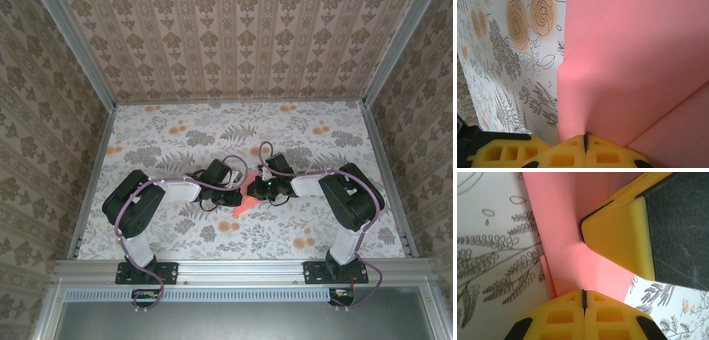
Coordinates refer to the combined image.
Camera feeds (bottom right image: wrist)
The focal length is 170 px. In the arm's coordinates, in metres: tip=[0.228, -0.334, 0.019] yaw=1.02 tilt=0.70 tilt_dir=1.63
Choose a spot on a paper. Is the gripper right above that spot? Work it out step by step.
Paper: at (571, 186)
Where the gripper would land: (580, 296)
Error right in the picture: about -0.006 m
Error up in the picture: about 0.062 m
Picture right, in the arm's axes = (cos(yaw), sin(yaw)) = (cos(1.02), sin(1.02)) = (0.523, 0.852)
Picture up, in the arm's axes = (-sin(yaw), cos(yaw)) = (-0.852, 0.523)
Move = error right * picture right + error up * picture up = -0.006 * (0.523, 0.852) + 0.062 * (-0.852, 0.523) = (-0.056, 0.027) m
New position = tip + move = (0.228, -0.334) + (-0.056, 0.027) = (0.172, -0.307) m
Distance to move = sqrt((-0.056)^2 + 0.027^2) = 0.062 m
Lined up (within 0.02 m)? 0.062 >= 0.02, so no
